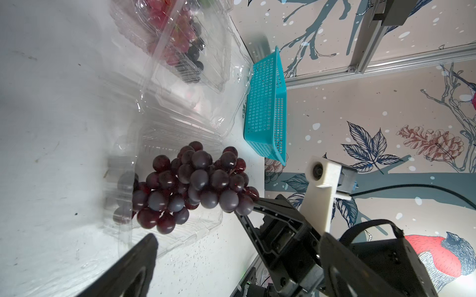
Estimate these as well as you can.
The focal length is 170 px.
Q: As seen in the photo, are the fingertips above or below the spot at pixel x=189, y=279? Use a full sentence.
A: The fingertips appear above the spot at pixel x=189, y=279 in the photo.
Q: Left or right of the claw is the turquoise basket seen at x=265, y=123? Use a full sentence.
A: Compared with the jaws, the turquoise basket seen at x=265, y=123 is off to the right.
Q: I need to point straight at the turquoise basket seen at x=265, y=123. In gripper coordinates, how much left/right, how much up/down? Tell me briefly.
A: The gripper should go 3.4 inches right and 3.3 inches down.
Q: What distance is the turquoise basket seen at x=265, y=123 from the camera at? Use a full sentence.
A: The estimated depth of the turquoise basket seen at x=265, y=123 from the camera is 19.8 inches.
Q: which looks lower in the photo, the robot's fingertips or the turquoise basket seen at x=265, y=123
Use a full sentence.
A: In the photo, the robot's fingertips appear lower than the turquoise basket seen at x=265, y=123.
